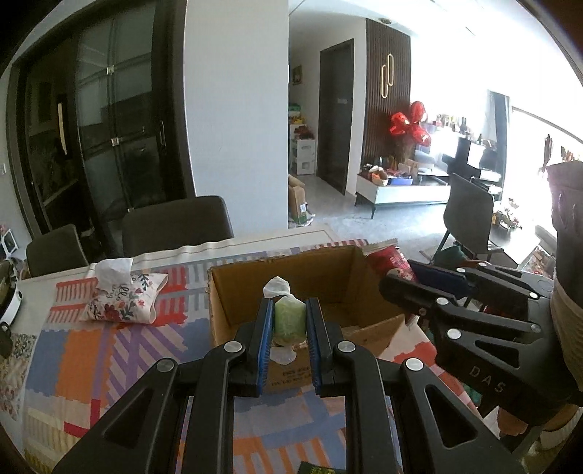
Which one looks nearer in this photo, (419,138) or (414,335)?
(414,335)

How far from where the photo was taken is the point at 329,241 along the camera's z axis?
636mm

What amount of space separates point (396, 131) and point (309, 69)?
200.2 cm

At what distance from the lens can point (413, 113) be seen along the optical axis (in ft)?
6.531

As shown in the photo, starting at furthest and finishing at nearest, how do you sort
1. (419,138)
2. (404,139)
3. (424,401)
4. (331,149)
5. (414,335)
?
(331,149) > (404,139) > (419,138) > (414,335) > (424,401)

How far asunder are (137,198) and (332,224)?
177.4 centimetres

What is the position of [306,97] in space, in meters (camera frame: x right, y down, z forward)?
(0.305, -2.563, 3.208)

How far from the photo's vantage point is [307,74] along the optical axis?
2.932 meters

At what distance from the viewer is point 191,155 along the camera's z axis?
1129 millimetres

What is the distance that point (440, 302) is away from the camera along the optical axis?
0.318ft

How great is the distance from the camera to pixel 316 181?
3.334 m

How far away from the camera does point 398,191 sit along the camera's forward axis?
7.222 ft

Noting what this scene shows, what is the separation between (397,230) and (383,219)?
0.254 m

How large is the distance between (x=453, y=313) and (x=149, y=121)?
1516 millimetres

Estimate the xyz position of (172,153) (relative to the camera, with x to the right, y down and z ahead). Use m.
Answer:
(-0.713, -0.575, 1.150)

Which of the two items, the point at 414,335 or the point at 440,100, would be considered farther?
the point at 440,100

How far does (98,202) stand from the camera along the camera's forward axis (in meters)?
1.134

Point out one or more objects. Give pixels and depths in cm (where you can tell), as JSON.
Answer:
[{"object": "small green wrapped candy", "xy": [290, 319], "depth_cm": 10.9}, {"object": "red packet", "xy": [390, 259], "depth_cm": 13.9}, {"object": "patchwork-pattern cloth", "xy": [91, 350]}, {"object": "floral tissue pouch", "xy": [124, 299], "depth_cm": 35.9}, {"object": "open cardboard box", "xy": [237, 292], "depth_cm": 33.6}]
